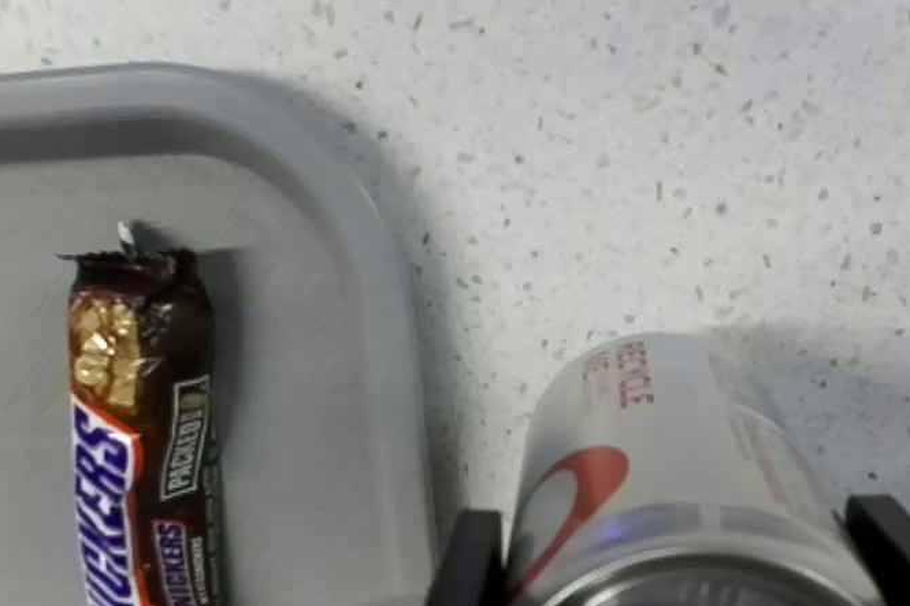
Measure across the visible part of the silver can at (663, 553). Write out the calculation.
Physical size: about 4.9 cm
Opposite edges: (511, 553), (853, 553)
Size in pixels = 853 - 511 = 342 px
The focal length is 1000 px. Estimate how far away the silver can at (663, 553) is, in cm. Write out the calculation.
Distance = focal length * physical size / size in pixels = 1000 * 4.9 / 342 = 14.3 cm
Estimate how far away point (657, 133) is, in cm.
22.4
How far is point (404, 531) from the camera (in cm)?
25.3
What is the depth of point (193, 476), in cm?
26.4
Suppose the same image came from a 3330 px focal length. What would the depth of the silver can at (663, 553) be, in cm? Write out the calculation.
Distance = focal length * physical size / size in pixels = 3330 * 4.9 / 342 = 47.7 cm
